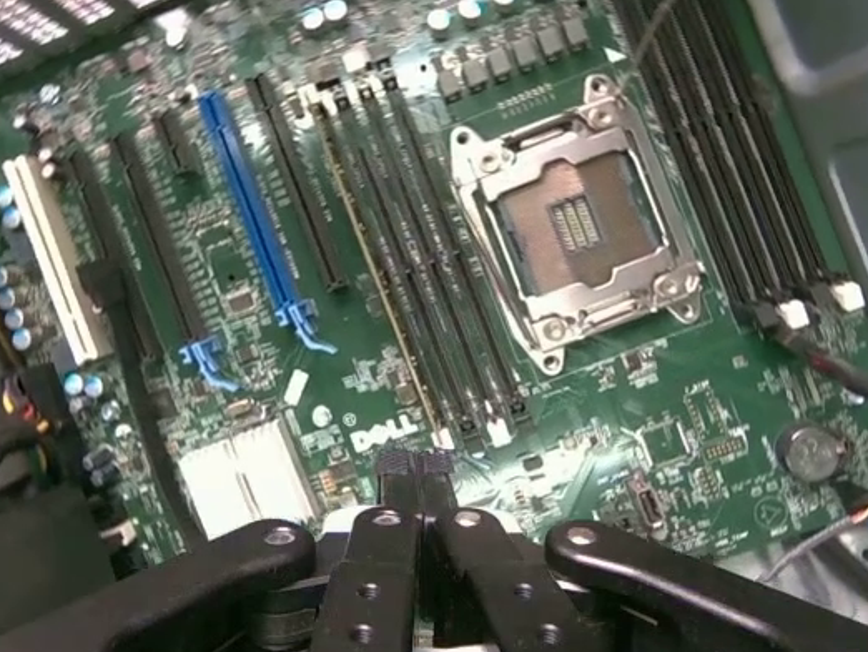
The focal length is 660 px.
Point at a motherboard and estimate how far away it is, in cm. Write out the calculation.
Position in the image: (444, 187)
Endpoints: (56, 368), (784, 112)
Size in pixels = sqrt((784 - 56)**2 + (368 - 112)**2) = 772 px
Actual size ~ 31.2 cm
Depth = focal length * actual size / size in pixels = 660 * 31.2 / 772 = 26.7 cm
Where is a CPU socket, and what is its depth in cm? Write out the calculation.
Position in the image: (574, 222)
Endpoints: (537, 121), (615, 325)
Size in pixels = sqrt((615 - 537)**2 + (325 - 121)**2) = 218 px
Actual size ~ 8.4 cm
Depth = focal length * actual size / size in pixels = 660 * 8.4 / 218 = 25.4 cm
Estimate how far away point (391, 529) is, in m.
0.104
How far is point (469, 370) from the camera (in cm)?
25.8
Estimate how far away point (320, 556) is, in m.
0.103
